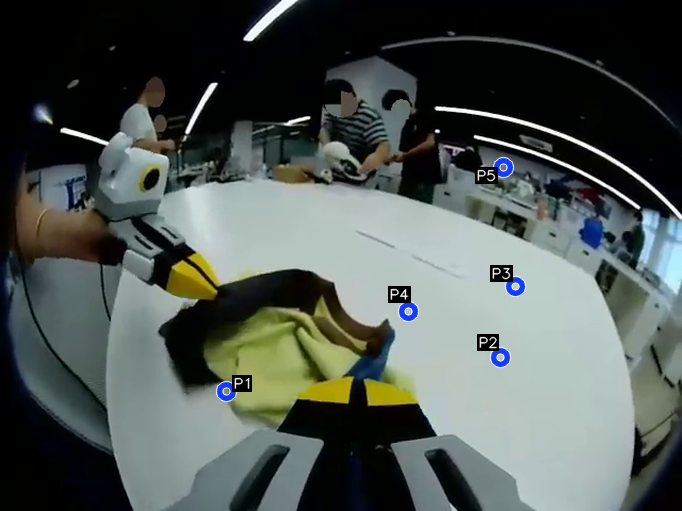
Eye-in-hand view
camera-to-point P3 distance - 366 millimetres
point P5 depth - 3826 millimetres
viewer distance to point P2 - 222 millimetres
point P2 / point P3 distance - 215 millimetres
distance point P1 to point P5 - 5610 millimetres
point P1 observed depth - 167 millimetres
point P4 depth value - 292 millimetres
